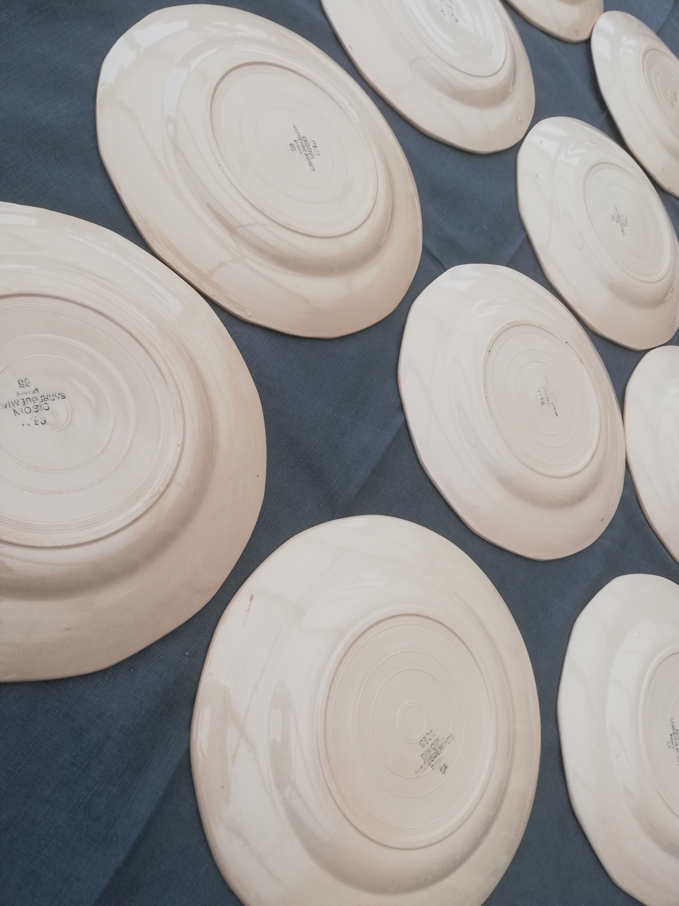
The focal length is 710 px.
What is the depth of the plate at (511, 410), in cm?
54.6
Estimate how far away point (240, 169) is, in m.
0.462
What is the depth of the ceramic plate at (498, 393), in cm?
54.6
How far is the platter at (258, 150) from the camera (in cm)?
47.5
